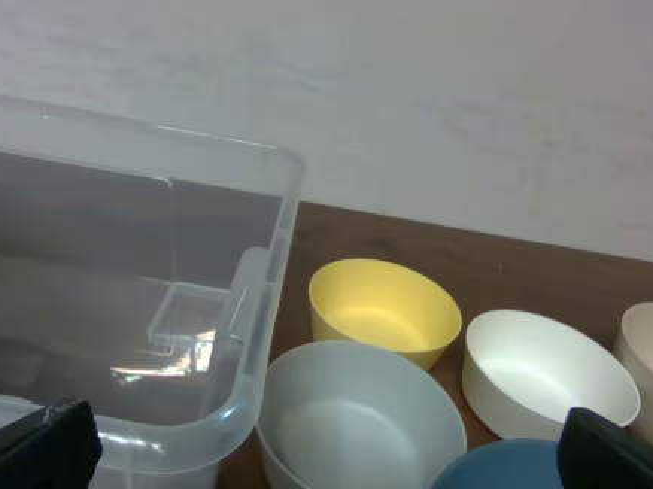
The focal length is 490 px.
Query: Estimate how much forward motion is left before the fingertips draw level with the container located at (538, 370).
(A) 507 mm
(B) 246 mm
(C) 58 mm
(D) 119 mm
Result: (B)
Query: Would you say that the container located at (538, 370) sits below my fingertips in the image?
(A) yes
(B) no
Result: (B)
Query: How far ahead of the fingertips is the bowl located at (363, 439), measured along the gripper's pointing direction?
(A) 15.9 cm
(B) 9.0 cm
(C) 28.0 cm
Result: (A)
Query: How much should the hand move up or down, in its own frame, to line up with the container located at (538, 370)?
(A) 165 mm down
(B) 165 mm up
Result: (A)
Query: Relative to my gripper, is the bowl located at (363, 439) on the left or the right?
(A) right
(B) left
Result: (A)
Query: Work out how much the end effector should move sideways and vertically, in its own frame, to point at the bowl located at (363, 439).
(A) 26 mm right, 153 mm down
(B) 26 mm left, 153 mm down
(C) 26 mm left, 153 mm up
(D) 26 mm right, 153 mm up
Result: (A)
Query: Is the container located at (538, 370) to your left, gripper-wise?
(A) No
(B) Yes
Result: (A)
